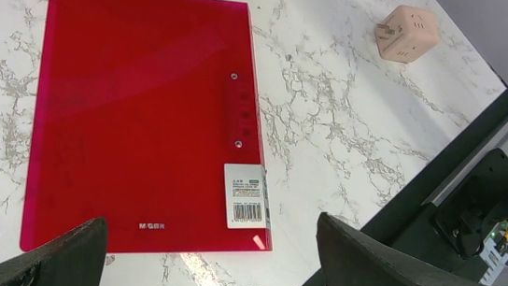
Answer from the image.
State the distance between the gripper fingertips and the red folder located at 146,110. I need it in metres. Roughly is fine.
Roughly 0.27 m.
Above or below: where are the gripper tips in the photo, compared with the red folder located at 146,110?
Below.
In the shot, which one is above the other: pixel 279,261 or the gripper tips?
The gripper tips.
